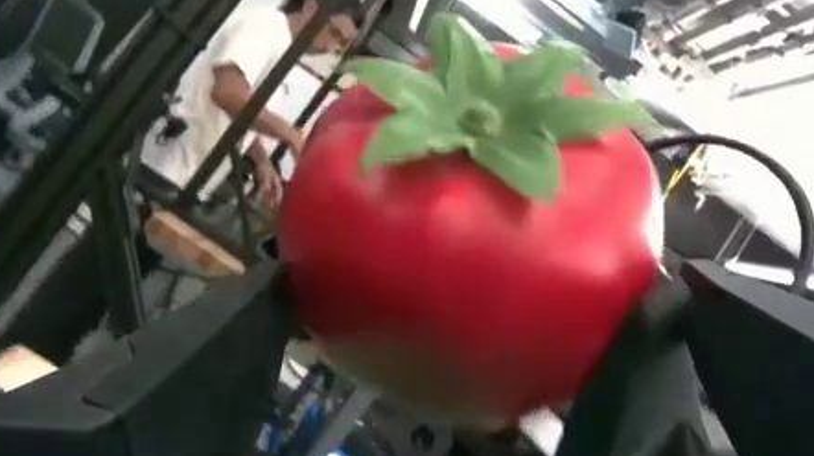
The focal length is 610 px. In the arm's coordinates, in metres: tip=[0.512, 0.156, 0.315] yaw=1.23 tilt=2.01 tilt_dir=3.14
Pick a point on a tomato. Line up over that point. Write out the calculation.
Tomato: at (474, 239)
Going straight down, the gripper lands at: (425, 408)
Offset right in the picture ≈ -0.009 m, ignoring height (the point only appears right of the landing spot because of the viewpoint)
Offset up in the picture ≈ -0.025 m, ignoring height (the point only appears above the landing spot because of the viewpoint)
Picture right, in the arm's axes = (cos(yaw), sin(yaw)) = (cos(1.23), sin(1.23)) = (0.334, 0.942)
Picture up, in the arm's axes = (-sin(yaw), cos(yaw)) = (-0.942, 0.334)
Move = offset right × picture right + offset up × picture up = -0.009 × (0.334, 0.942) + (-0.025) × (-0.942, 0.334) = (0.021, -0.017) m
New position = tip + move = (0.512, 0.156) + (0.021, -0.017) = (0.533, 0.139) m
Length of the move = √(0.021² + (-0.017)²) = 0.027 m
Lined up before moving (within 0.02 m)? 0.027 ≥ 0.02, so no
